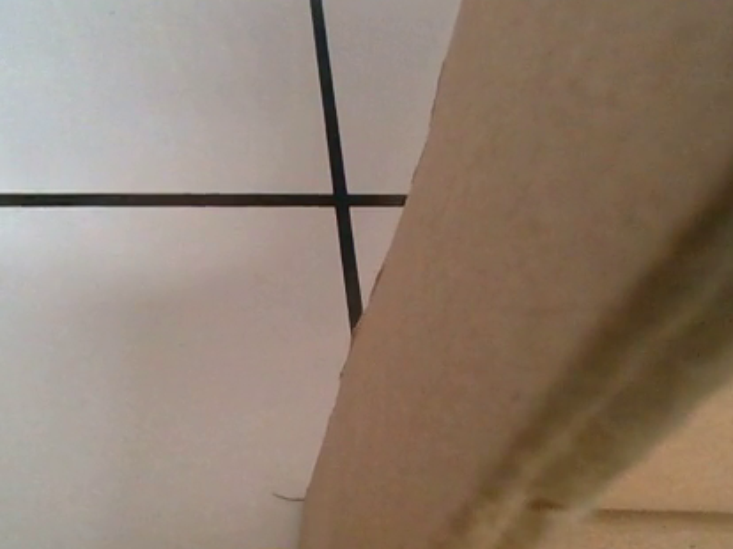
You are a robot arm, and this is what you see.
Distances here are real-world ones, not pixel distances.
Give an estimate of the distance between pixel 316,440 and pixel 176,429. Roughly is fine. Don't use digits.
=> Thirty-two millimetres
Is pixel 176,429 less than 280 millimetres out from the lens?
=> Yep
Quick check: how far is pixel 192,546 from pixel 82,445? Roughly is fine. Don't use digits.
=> Thirty-three millimetres
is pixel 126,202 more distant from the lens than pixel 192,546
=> Yep
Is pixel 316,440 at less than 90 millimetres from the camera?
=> Nope
